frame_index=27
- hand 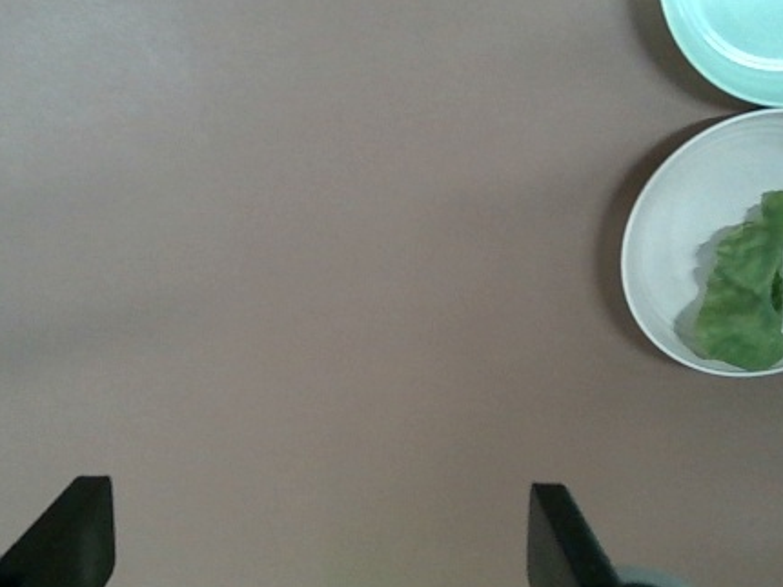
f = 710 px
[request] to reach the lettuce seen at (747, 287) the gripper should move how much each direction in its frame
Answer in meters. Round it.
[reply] Should be 0.27 m right, 0.01 m up and 0.33 m forward.
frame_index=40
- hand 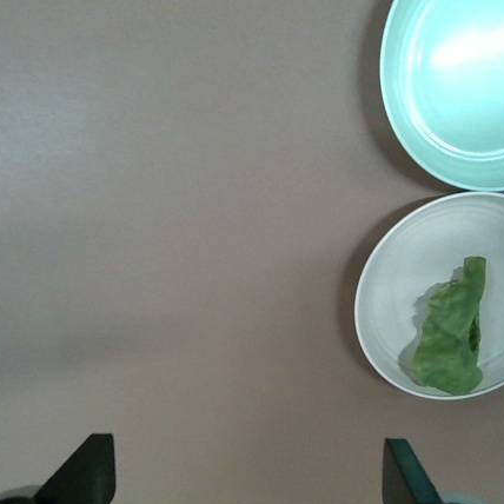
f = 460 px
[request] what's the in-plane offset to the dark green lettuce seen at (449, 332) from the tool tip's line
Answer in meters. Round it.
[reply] Jog 0.16 m right and 0.00 m up.
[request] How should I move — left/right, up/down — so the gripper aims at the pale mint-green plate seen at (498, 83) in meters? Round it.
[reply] Roughly 0.19 m right and 0.21 m up.
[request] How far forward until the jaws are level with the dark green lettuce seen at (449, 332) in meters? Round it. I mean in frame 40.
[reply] 0.24 m.
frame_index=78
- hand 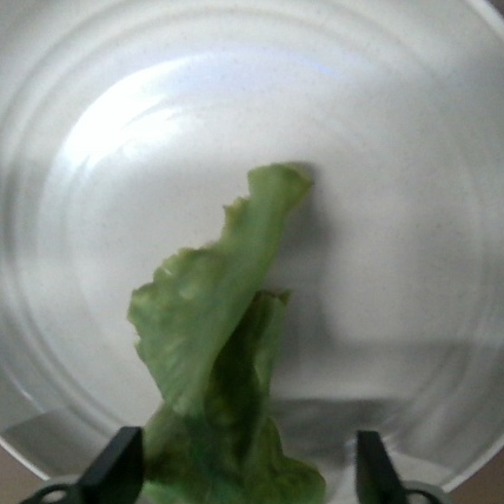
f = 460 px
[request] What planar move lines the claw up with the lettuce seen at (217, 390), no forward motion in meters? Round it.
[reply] That's 0.01 m left and 0.04 m up.
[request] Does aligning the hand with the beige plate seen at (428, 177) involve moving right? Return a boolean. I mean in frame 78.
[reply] true
